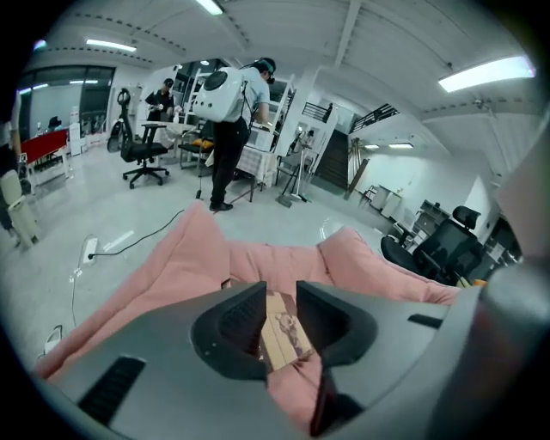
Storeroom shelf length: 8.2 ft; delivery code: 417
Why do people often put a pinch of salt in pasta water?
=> Salt seasons the pasta from within as it cooks, so it tastes less bland.
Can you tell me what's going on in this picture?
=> A gripper hovers over a small printed rectangular item on soft pink fabric in a bright, open workspace, where people stand near tables and office chairs in the background.
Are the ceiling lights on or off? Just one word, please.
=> On
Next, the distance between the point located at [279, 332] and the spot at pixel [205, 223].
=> approximately 278 millimetres
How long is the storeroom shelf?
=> 8.2 ft
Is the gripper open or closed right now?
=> The gripper is open, with a gap between its jaws.
